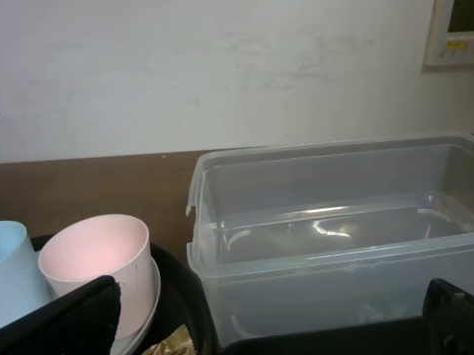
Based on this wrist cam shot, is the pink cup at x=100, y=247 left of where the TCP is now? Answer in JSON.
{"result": true}
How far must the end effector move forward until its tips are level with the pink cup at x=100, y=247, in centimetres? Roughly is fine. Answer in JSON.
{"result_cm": 15}
